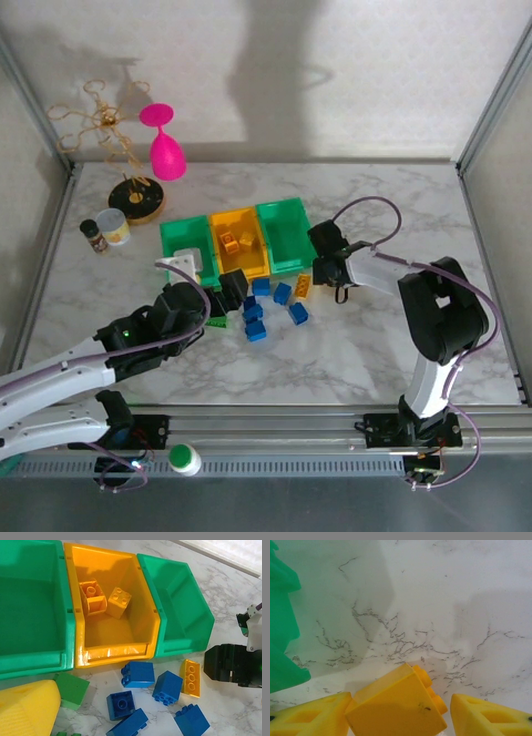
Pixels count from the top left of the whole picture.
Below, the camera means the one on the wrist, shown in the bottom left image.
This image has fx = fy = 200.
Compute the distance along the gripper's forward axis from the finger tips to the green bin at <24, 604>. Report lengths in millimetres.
approx. 206 mm

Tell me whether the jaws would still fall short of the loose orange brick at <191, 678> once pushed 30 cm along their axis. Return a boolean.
false

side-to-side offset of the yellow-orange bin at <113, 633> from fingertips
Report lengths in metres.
left by 0.083 m

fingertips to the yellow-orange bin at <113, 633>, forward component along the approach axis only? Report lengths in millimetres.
approx. 229 mm

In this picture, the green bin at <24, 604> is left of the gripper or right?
left

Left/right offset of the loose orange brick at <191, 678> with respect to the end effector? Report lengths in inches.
right by 2.1 in

